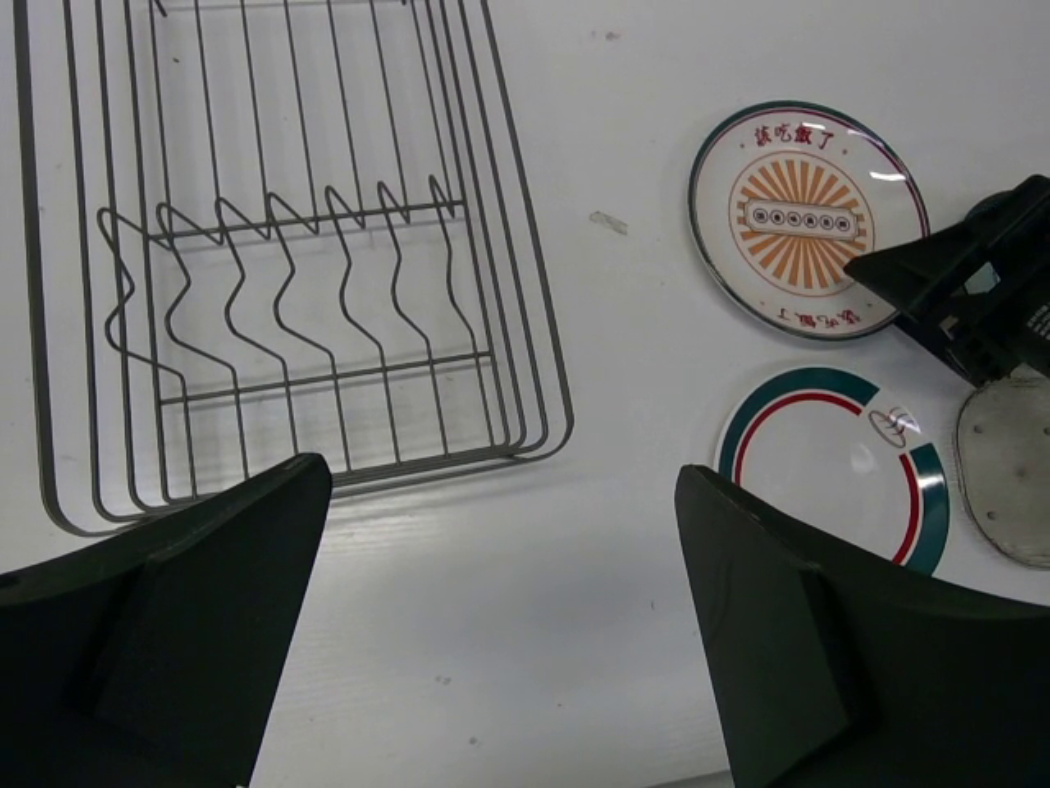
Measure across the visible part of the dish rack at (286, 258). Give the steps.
True size ≈ 33.8 cm
Edges: (28, 269), (539, 236)
Apparent size = √((539 - 28)² + (269 - 236)²) = 512 px
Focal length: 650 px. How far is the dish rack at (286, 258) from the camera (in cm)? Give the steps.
Depth = focal length × true size / apparent size = 650 × 33.8 / 512 = 42.9 cm
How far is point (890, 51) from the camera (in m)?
0.56
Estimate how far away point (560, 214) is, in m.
0.48
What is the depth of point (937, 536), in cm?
45.7
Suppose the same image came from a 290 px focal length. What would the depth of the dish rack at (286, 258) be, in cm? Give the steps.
Depth = focal length × true size / apparent size = 290 × 33.8 / 512 = 19.1 cm
